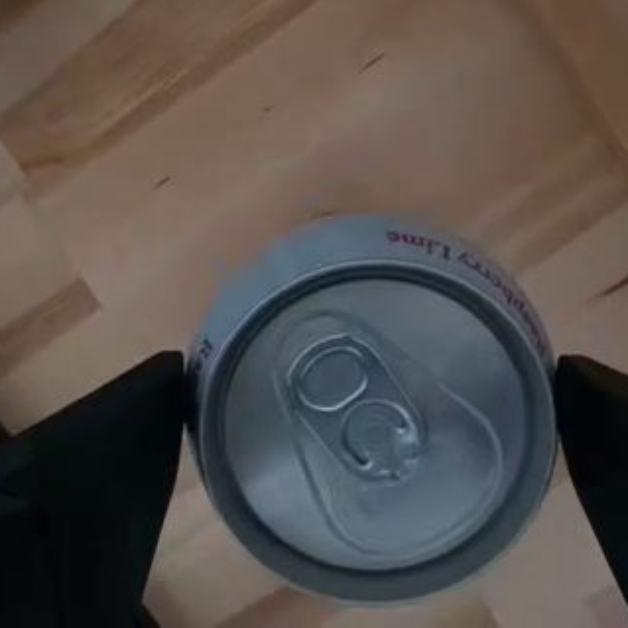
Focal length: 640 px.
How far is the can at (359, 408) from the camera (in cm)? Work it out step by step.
Real size ~ 5.5 cm
Edges: (193, 413), (549, 403)
Size in pixels = sqrt((549 - 193)**2 + (413 - 403)**2) = 356 px
Distance from the camera = focal length * real size / size in pixels = 640 * 5.5 / 356 = 9.9 cm
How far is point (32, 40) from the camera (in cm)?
19.9
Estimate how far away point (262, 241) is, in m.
0.21
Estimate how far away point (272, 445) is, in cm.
9.8
